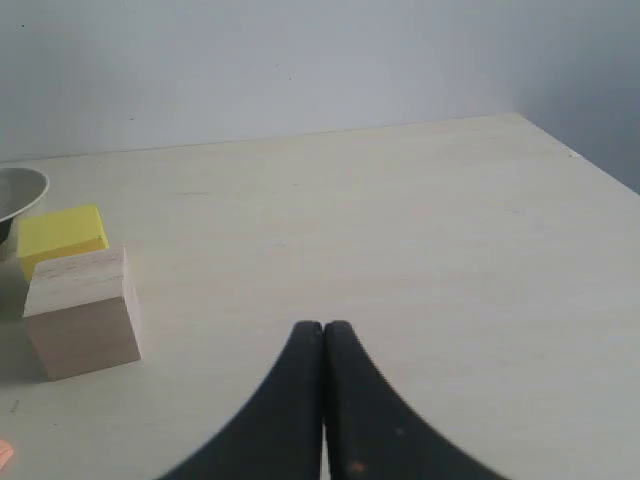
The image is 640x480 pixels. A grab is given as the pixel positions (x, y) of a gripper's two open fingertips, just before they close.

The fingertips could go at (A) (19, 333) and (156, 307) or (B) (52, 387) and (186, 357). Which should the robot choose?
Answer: A

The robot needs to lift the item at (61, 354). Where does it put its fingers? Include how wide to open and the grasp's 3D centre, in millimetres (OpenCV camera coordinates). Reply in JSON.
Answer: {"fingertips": [[32, 358], [147, 281]], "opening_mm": 90, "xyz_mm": [-157, 68, 349]}

